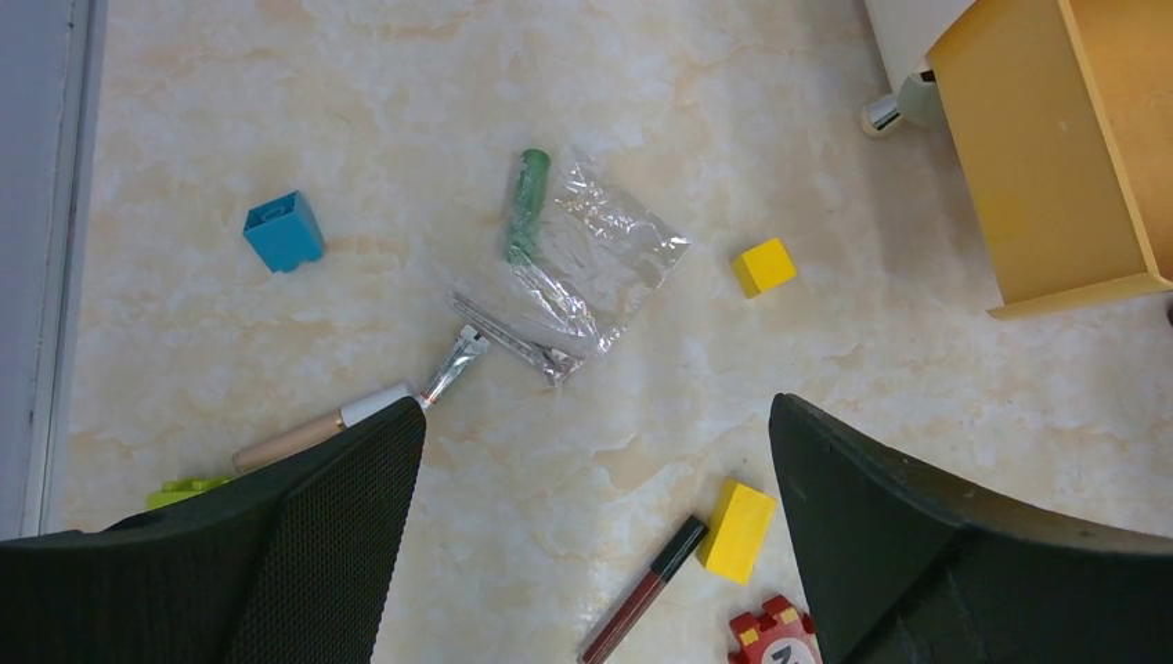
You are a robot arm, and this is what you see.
How wide does the hand have to open to take the yellow cube near (743, 512)? Roughly is fine. Don't use digits. -> Three centimetres
Estimate the camera's range to the dark red pencil. Roughly is fine. Don't use digits. -> Thirty-four centimetres
Estimate the distance from the camera to the yellow cube near (743, 512). Roughly is fine. Don't use digits. -> Thirty-three centimetres
Okay, and how long is the yellow cube near (743, 512)? Roughly is fine. Don't use digits. -> Five centimetres
